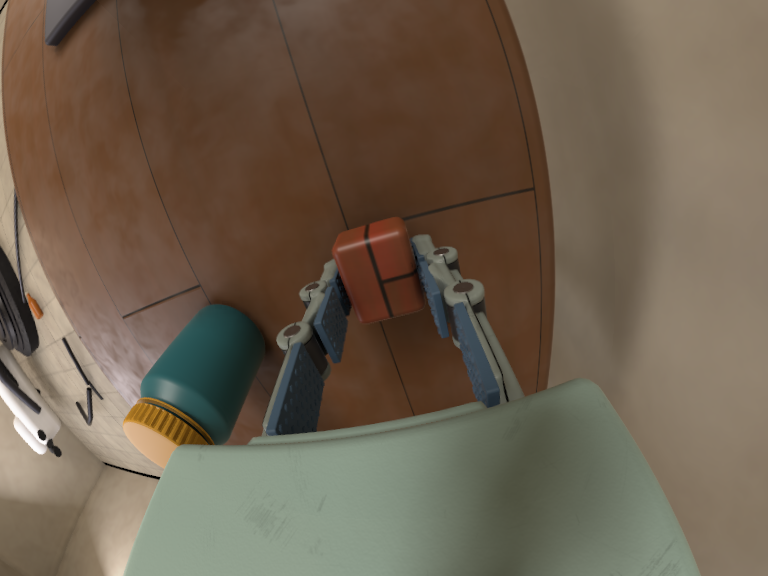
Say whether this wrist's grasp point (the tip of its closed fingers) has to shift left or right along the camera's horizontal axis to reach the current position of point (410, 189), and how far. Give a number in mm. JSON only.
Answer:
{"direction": "right", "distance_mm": 19}

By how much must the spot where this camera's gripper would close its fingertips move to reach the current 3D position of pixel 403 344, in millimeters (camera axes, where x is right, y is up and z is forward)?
(18, -54, 79)

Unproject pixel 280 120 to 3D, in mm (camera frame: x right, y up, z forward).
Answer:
(-69, 111, 166)

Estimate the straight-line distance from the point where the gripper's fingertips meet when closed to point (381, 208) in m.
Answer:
0.055

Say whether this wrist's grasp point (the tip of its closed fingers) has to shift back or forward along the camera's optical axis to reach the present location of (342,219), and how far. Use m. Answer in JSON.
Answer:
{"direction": "forward", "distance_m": 0.029}

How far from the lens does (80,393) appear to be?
164.2 centimetres

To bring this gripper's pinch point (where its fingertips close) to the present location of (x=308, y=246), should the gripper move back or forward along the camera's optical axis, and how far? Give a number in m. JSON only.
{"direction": "forward", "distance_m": 0.038}

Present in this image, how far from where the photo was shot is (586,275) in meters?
0.469

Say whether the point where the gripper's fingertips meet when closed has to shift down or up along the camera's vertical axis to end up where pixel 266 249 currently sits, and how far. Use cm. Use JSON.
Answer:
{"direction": "up", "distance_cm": 2.3}

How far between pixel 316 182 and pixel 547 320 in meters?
0.228

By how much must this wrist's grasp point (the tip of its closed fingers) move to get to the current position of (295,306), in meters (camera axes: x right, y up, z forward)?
(-0.070, -0.020, 0.061)

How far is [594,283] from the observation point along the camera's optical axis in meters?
0.445

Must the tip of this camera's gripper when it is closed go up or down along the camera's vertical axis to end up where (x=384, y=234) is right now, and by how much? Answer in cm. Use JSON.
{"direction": "up", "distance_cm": 2.0}

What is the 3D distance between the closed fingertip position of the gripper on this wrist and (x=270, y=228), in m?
0.095

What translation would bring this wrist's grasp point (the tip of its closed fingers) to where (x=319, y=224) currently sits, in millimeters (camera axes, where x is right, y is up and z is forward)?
(-44, 39, 30)

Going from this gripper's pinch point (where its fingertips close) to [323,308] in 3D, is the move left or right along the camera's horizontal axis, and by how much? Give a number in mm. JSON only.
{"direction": "left", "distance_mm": 26}

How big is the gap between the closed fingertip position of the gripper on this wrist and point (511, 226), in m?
0.109

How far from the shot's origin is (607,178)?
328mm

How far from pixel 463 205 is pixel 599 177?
335 millimetres

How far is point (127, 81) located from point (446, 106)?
0.261 m
